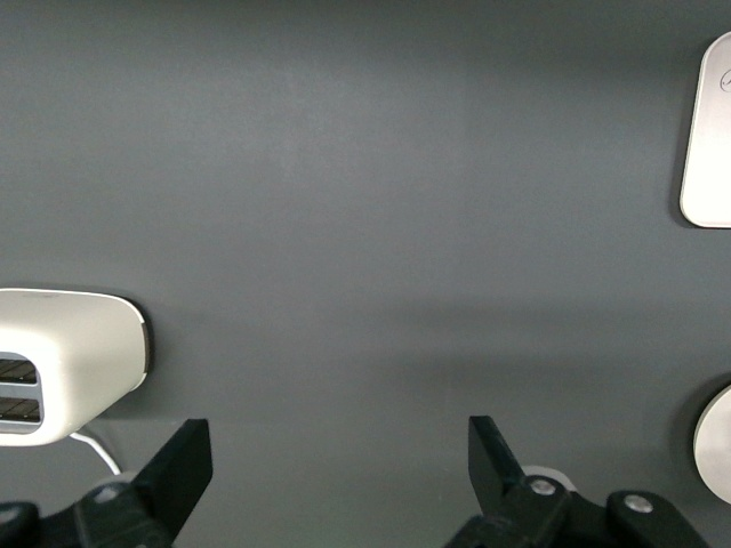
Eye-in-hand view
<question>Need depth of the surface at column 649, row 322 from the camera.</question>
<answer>570mm</answer>
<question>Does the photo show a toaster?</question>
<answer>Yes</answer>
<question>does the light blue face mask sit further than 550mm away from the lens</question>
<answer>This photo doesn't show any light blue face mask.</answer>
